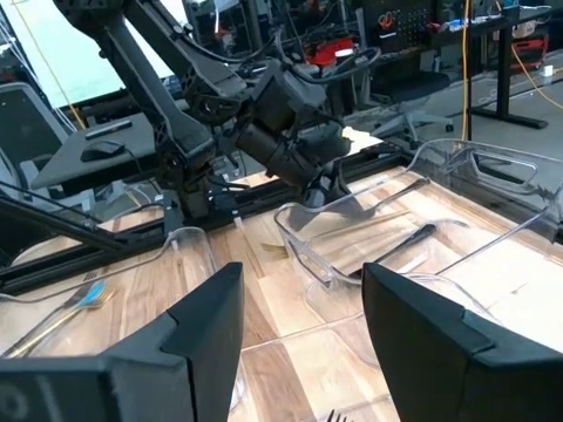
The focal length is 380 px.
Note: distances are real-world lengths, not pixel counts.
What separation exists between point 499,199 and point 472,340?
49.2 cm

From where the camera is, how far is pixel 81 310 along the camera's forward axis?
19.84 inches

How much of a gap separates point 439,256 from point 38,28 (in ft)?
10.221

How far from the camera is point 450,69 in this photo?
3291mm

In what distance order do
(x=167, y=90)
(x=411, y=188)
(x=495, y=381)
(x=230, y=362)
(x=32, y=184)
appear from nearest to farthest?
(x=495, y=381) < (x=230, y=362) < (x=167, y=90) < (x=411, y=188) < (x=32, y=184)

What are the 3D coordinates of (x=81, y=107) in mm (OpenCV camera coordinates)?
(-1549, -804, 2884)

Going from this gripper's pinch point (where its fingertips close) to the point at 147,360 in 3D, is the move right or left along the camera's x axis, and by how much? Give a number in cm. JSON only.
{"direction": "left", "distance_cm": 2.7}

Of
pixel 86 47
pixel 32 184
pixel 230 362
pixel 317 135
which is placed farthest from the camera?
pixel 86 47

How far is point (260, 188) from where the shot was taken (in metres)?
0.695

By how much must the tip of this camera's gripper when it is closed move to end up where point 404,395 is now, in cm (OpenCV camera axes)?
(1.8, 2.1, -2.9)

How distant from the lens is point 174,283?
1.683ft

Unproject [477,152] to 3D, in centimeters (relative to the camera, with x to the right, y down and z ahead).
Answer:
(24.5, -7.2, 47.7)

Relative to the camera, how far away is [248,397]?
1.096ft

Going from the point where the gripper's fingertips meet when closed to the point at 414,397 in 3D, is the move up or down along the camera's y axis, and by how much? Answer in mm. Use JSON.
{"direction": "down", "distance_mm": 19}

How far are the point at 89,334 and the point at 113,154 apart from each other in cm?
60.8

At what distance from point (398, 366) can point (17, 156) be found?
2.394 meters

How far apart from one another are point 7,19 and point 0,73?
0.637 metres

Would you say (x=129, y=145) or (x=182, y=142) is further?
(x=129, y=145)

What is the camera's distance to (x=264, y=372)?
354mm

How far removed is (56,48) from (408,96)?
2.597m

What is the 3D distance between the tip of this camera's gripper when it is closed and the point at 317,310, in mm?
316

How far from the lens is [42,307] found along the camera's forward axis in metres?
0.530

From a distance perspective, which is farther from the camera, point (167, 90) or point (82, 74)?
point (82, 74)

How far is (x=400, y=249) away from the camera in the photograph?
0.475 meters

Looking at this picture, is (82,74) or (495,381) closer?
(495,381)

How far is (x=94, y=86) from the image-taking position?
9.284 ft

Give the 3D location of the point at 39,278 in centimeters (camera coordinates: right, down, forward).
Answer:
(-38.2, 10.6, 58.5)
